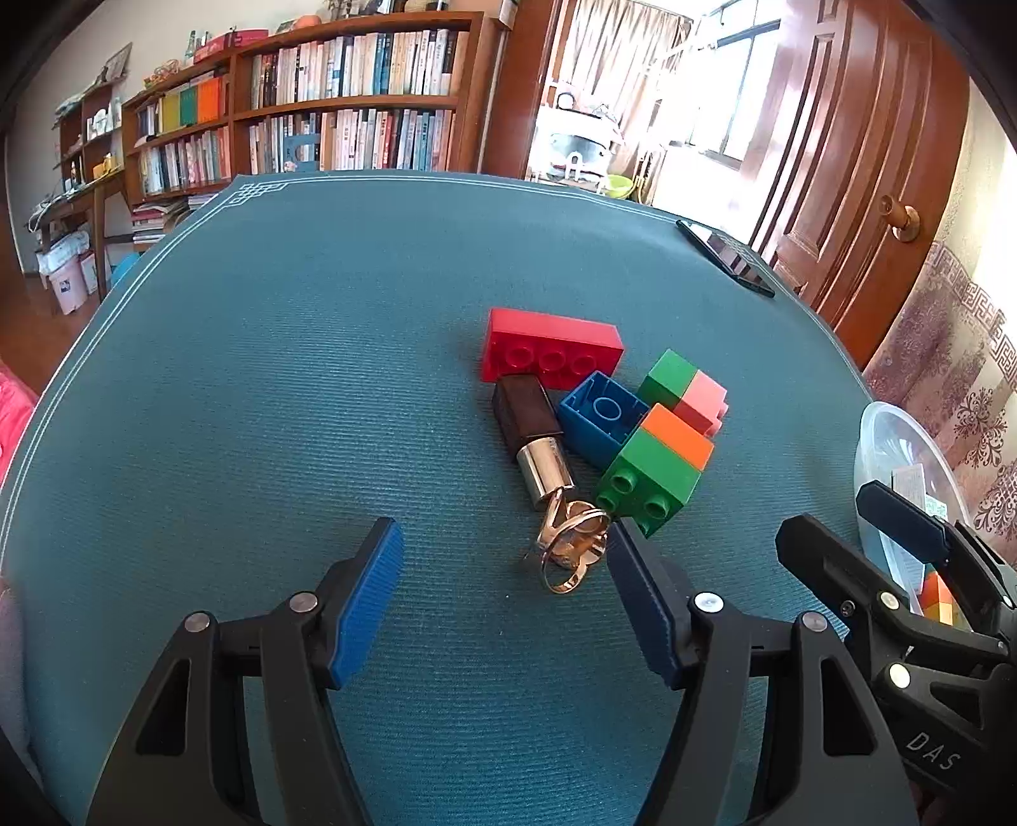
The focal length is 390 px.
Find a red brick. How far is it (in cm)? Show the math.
Position in the image: (550, 347)
Edges: (484, 344), (620, 358)
Span in the image = √((620 - 484)² + (358 - 344)²) = 137 px
Real span ≈ 6.4 cm
Depth = focal length × real span / span in the image = 390 × 6.4 / 137 = 18.2 cm
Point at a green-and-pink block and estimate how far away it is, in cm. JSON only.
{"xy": [687, 391], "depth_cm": 16.3}
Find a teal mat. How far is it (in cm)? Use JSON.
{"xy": [318, 382], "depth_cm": 16.8}
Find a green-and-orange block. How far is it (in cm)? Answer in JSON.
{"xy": [655, 471], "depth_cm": 13.1}
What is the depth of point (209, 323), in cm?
18.2
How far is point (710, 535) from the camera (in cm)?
15.0
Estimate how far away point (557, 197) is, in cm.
40.5
